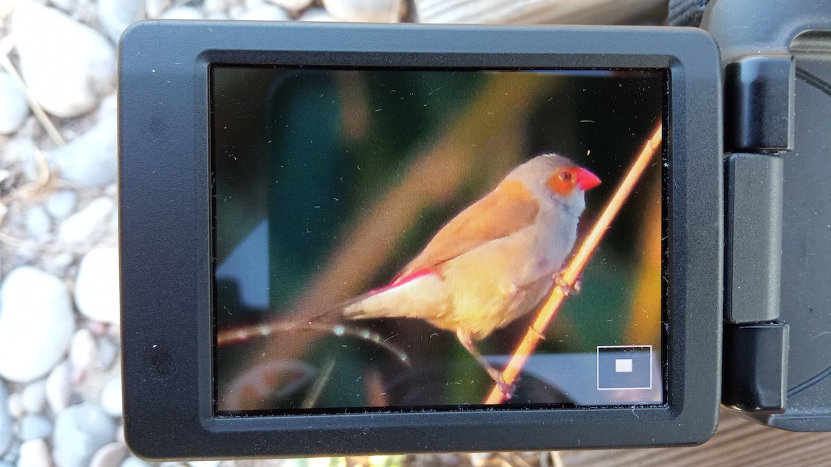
The camera lcd screen at x=433, y=238 less wide than 3 cm? Return a boolean.
False
Report the longest visible dimension of the camera hinge.
around 4.8 cm
For the camera lcd screen at x=433, y=238 and the white pebble at x=99, y=286, whose distance to the camera is larger?
I'd go with the white pebble.
Can u tell how long the black plastic housing at x=185, y=238 is
Looks like 8.0 cm.
Estimate depth: the camera hinge.
11.3 cm from the camera.
Taking depth into account, what's the distance between the black plastic housing at x=185, y=238 and the white pebble at x=99, y=286?
It comes to 3.8 cm.
